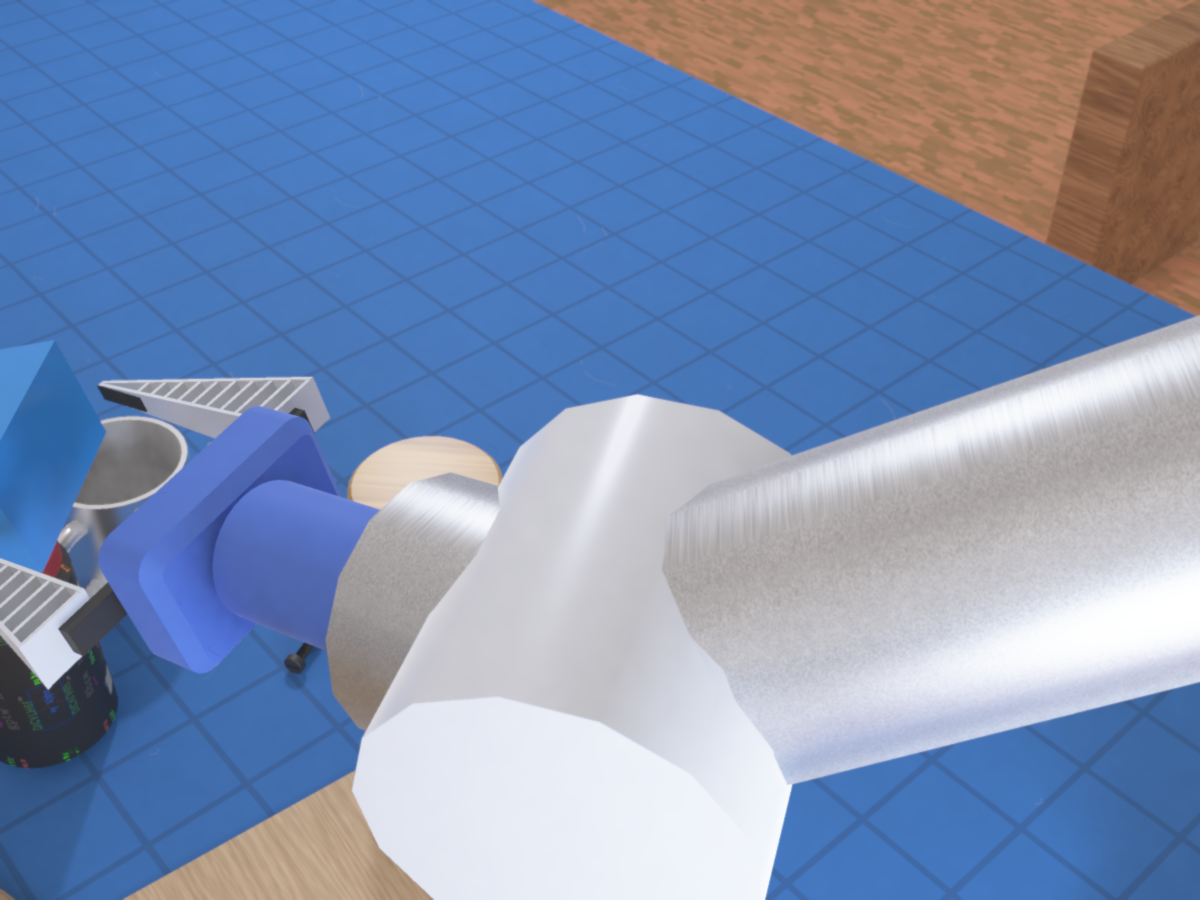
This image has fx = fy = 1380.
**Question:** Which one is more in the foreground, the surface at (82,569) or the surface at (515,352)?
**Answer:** The surface at (82,569).

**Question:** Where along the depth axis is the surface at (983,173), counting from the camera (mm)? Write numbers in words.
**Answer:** Two thousand eight hundred ninety-three millimetres.

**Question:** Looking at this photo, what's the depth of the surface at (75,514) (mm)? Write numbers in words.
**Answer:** Seven hundred thirty-two millimetres.

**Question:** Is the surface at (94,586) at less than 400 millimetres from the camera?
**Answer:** No.

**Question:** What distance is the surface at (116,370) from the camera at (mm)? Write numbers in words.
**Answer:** Nine hundred fifty-two millimetres.

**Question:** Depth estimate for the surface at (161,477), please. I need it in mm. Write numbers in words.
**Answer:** Eight hundred eleven millimetres.

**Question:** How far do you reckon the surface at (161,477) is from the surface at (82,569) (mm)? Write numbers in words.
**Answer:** Seventy-four millimetres.

